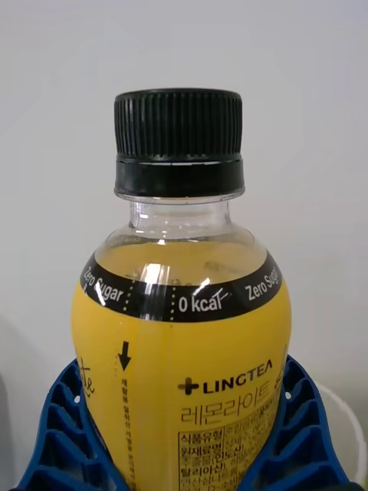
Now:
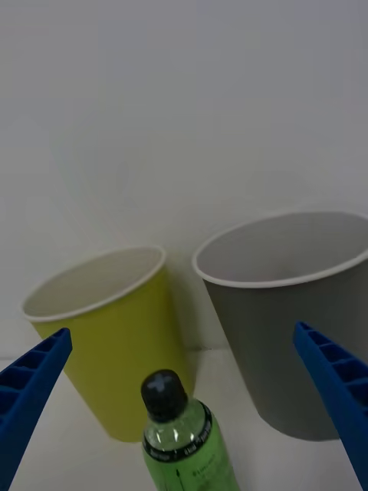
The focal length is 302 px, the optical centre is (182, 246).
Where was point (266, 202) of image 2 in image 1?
out of view
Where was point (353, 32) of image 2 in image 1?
out of view
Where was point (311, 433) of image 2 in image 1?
out of view
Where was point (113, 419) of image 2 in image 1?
out of view
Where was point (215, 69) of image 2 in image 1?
out of view
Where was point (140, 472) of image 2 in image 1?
out of view
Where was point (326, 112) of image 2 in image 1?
out of view
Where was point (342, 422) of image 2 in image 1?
on the gripper
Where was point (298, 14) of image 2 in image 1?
out of view
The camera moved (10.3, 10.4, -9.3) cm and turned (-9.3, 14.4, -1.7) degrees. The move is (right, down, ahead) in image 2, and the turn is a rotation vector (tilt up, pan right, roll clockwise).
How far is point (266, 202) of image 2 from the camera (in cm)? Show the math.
In image 1: out of view, so can't triangulate
Estimated depth ≈ 42.8 cm
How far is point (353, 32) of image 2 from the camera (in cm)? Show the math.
In image 1: out of view, so can't triangulate
Estimated depth ≈ 33.1 cm
